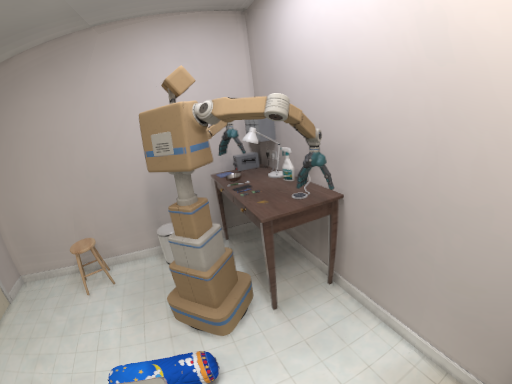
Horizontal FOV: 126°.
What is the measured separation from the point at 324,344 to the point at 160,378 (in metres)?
0.99

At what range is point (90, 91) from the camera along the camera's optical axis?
170.5cm

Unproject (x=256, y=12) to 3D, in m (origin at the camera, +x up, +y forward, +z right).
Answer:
(1.777, 1.834, 0.005)

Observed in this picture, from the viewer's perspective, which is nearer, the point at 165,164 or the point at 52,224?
the point at 165,164

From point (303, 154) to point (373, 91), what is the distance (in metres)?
0.84

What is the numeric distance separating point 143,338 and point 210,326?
0.54m

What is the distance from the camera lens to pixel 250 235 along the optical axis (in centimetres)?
263.7

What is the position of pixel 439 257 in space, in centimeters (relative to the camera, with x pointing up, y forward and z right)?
(-31.1, 83.9, 87.3)

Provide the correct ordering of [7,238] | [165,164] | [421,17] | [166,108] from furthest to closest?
[7,238]
[165,164]
[166,108]
[421,17]

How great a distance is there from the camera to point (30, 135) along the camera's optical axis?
1519mm

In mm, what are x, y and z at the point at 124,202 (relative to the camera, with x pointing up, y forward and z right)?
(-107, 2122, -1342)

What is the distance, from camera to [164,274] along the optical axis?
203.5 cm

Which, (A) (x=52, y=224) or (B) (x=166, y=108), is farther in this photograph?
(A) (x=52, y=224)

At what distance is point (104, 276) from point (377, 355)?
2.52 m

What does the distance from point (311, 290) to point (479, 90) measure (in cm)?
166.9

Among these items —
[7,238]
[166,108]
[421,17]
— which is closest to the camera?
[421,17]

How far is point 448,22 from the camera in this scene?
0.51 metres

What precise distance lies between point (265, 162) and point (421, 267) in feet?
6.16

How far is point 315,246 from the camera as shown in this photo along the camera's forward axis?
1.92 metres

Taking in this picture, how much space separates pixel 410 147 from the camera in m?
0.91

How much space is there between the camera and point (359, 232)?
1377 millimetres

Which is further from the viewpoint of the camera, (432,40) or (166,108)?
(166,108)

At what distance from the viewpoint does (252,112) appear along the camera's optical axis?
3.096 ft
